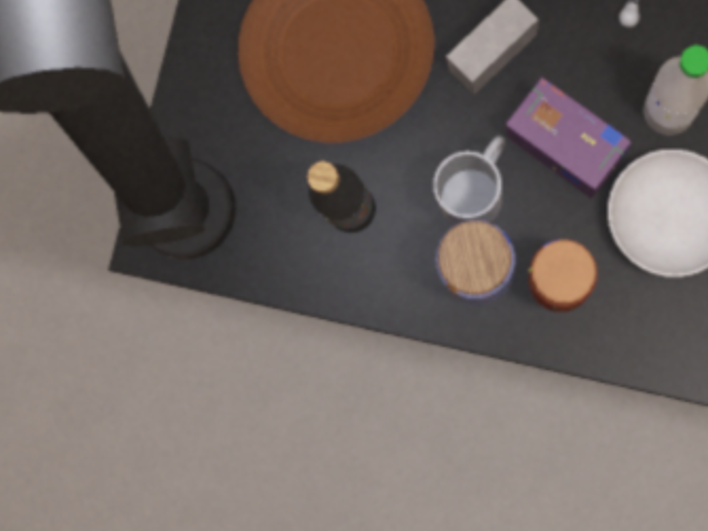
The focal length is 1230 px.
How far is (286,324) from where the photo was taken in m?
2.413

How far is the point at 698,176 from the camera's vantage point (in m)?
1.431

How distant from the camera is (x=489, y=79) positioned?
4.877 ft

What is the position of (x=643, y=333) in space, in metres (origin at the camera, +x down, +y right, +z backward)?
(0.079, 0.339, -1.437)

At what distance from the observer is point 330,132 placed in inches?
58.67

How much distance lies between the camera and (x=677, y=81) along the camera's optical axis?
128.3 centimetres

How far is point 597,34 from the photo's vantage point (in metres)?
1.479

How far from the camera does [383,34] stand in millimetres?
1509

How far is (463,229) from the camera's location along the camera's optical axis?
4.384ft

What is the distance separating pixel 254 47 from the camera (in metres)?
1.516
